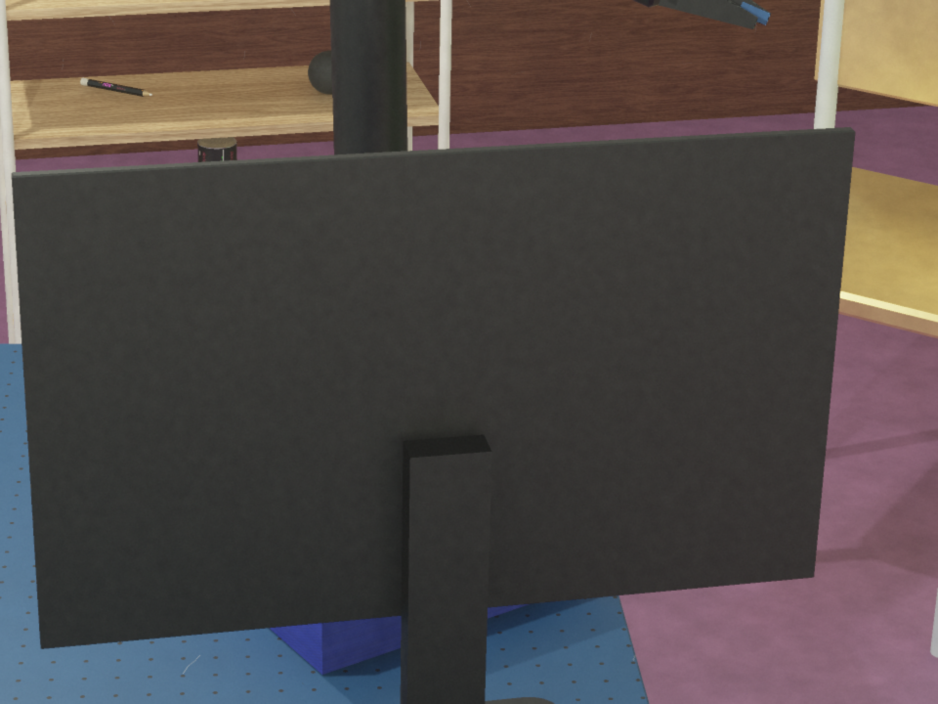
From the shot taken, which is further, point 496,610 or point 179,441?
point 496,610

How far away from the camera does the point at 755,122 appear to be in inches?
192.69

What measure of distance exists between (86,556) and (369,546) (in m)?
0.190

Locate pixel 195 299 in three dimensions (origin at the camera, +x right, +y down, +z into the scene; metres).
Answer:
(-0.173, -0.033, 1.545)

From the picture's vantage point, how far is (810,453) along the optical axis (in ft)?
5.549

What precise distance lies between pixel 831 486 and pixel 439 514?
1.944 meters

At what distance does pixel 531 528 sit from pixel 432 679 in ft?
0.406

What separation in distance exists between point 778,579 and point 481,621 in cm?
22.4

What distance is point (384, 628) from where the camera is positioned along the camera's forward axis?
1889 mm

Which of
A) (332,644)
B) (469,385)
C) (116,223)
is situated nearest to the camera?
(116,223)

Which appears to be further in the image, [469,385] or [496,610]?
[496,610]

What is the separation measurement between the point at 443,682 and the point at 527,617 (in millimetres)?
289

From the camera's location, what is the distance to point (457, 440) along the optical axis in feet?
5.315

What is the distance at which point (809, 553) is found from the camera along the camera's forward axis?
172.6 centimetres

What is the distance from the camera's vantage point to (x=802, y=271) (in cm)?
163.0

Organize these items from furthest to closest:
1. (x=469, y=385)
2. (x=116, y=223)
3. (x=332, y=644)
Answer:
(x=332, y=644) > (x=469, y=385) > (x=116, y=223)

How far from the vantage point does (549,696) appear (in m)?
1.851

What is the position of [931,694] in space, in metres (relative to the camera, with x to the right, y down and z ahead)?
(0.569, 0.421, 2.994)

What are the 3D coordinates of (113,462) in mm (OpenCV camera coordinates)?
(-231, 72, 1581)

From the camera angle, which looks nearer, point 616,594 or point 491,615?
point 616,594

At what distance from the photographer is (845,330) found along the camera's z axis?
398.1 cm

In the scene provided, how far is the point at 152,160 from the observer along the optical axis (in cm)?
462.4

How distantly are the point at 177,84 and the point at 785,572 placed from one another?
1842 millimetres
